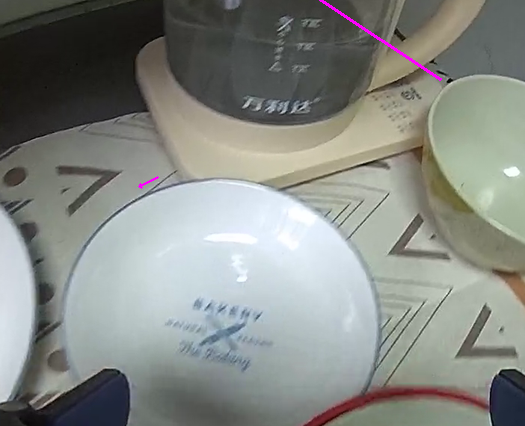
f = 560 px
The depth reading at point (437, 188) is 32.2 centimetres.
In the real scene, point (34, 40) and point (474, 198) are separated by 35.6 centimetres, point to point.
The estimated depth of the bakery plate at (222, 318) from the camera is 31.4 centimetres.
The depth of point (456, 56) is 72.6 centimetres.
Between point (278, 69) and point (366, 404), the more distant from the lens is point (278, 69).
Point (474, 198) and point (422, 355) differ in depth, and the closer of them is point (422, 355).
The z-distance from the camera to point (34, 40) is 39.3 centimetres.
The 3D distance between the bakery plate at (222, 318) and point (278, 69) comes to 14.3 centimetres.
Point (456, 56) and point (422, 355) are 54.0 centimetres apart.
